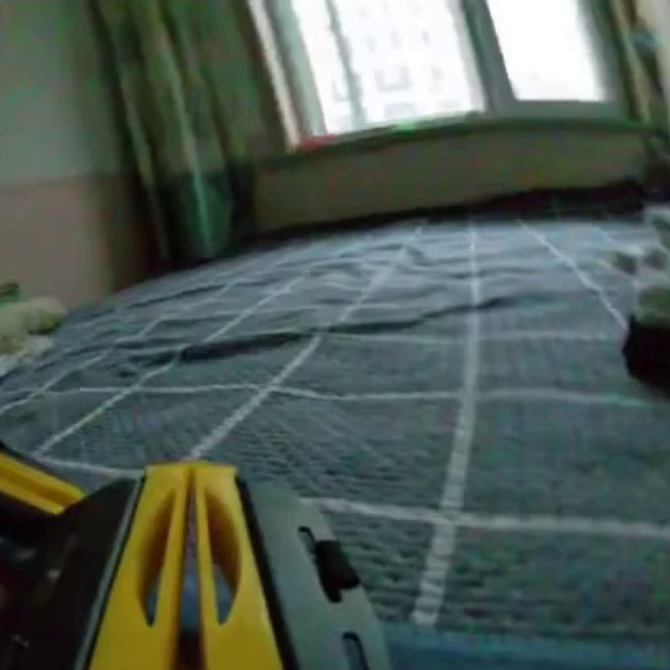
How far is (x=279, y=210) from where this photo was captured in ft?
9.494

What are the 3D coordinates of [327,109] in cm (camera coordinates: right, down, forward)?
(1.6, -153.8, 299.3)

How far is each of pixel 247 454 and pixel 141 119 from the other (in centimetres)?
288.6

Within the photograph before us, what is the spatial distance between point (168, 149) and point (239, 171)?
1.499 ft

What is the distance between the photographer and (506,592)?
0.229 meters

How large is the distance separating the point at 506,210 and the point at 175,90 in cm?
202.0

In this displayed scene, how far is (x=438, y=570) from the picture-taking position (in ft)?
0.834

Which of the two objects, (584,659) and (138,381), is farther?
(138,381)

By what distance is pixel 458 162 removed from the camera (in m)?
2.577

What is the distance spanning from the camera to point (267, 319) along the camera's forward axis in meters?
0.953

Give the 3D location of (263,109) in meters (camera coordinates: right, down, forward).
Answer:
(-0.376, -1.460, 2.774)

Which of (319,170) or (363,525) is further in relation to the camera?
(319,170)

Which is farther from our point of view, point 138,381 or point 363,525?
point 138,381

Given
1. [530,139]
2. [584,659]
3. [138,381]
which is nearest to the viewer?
[584,659]

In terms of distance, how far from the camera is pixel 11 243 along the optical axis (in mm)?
1904

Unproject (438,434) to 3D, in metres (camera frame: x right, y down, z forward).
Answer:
(0.101, 0.089, 0.423)

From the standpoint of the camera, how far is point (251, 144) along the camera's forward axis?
111.91 inches

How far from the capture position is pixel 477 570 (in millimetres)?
250

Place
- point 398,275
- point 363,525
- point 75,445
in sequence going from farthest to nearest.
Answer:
point 398,275 → point 75,445 → point 363,525

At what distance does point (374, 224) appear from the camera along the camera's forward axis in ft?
8.870

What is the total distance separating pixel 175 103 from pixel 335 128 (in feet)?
3.395

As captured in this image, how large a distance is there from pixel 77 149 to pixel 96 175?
201 mm

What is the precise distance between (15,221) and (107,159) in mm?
854
